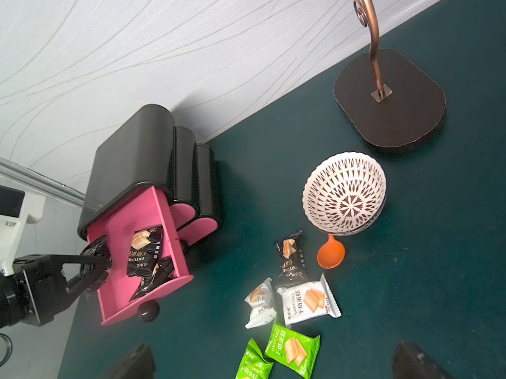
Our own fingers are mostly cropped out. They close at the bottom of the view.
Prompt: how far left or right do the fingers have to go to be in line with the black cookie packet at (145, 248)
Give it in inches.
Response: 7.7 inches to the left

Prompt: Where along the depth axis is the black cookie packet at (145, 248), counting from the camera in inches?
Response: approx. 16.0 inches

Prompt: How much lateral travel brings the tool tip in line with the orange spoon in inches?
Response: 3.7 inches to the right

Prompt: Project the fingertip-to-orange spoon vector onto the approach axis: how long is it in inches?
Response: approx. 9.8 inches

